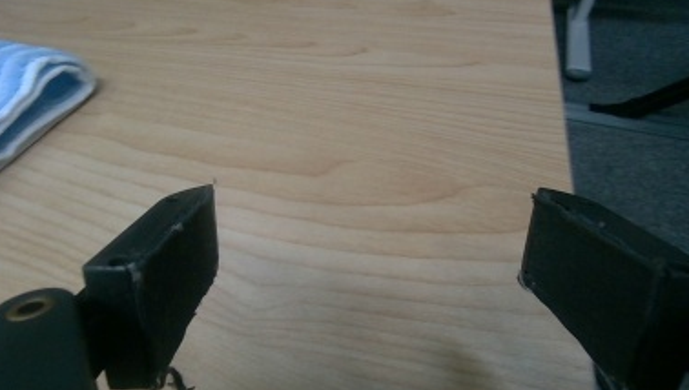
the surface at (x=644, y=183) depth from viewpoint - 100.5 centimeters
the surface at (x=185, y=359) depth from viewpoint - 12.0 centimeters
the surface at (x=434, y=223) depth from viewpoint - 15.4 centimeters
